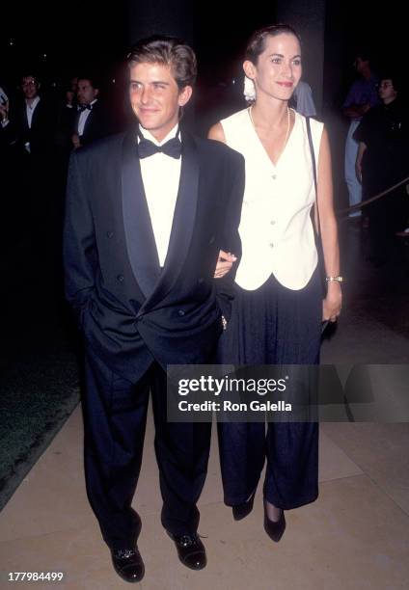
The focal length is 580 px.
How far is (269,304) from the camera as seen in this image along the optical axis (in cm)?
230

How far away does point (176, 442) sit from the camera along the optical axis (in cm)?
221

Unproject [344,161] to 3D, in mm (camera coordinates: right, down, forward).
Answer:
(2171, -2067, 8984)

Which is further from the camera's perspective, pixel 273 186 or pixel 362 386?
pixel 362 386

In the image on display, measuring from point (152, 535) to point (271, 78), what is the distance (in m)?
1.93

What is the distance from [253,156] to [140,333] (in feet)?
2.65

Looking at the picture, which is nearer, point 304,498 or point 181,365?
point 181,365

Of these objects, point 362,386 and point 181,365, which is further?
point 362,386

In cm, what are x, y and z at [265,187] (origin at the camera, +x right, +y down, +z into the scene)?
(23, -40, 219)

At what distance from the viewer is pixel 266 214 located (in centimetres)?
219

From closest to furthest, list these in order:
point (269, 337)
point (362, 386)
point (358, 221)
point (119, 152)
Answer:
1. point (119, 152)
2. point (269, 337)
3. point (362, 386)
4. point (358, 221)

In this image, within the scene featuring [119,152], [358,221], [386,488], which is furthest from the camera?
[358,221]

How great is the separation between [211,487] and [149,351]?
3.77 ft

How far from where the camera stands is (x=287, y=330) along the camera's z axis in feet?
7.59

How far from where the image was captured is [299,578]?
2270 millimetres

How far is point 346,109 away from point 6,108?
16.4 ft

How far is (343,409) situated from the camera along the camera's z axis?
3555mm

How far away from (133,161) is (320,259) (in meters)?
0.89

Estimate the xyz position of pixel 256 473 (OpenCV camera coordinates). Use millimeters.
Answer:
(228, 792, 2570)

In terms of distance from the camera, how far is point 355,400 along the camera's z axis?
3.65 m

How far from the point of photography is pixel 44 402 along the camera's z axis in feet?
12.3

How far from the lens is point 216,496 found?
279 centimetres

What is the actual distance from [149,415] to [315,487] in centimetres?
134
